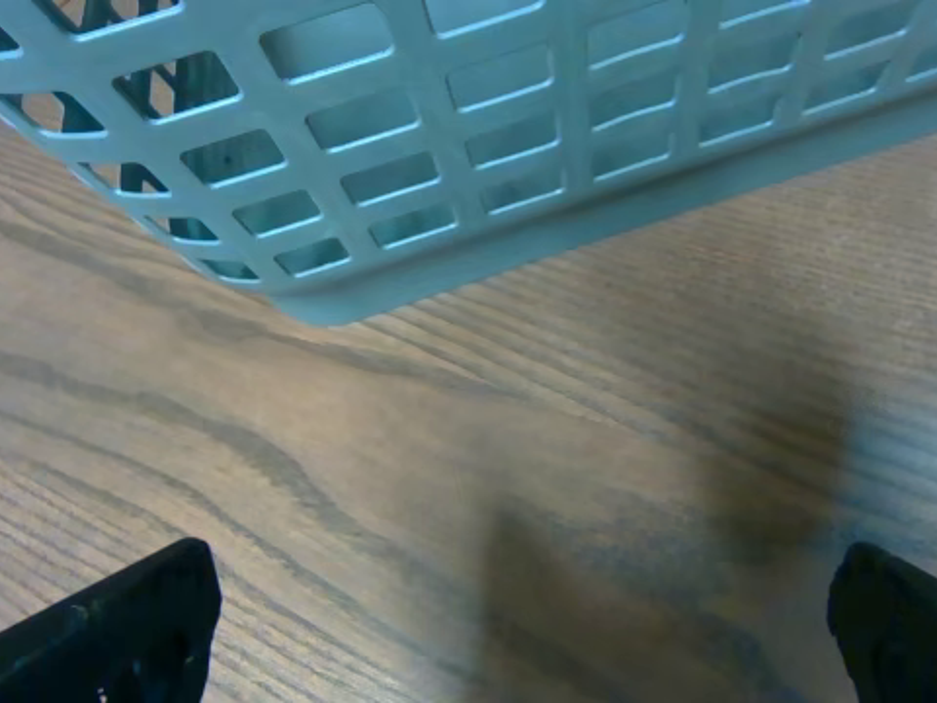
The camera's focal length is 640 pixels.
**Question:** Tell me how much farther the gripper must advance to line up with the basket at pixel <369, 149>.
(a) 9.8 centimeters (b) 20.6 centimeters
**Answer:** a

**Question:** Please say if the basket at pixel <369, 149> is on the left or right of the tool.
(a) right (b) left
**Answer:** b

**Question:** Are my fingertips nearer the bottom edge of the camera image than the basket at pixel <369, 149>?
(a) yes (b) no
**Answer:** a

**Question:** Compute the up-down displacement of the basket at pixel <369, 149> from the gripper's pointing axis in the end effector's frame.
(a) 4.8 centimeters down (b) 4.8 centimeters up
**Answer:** b

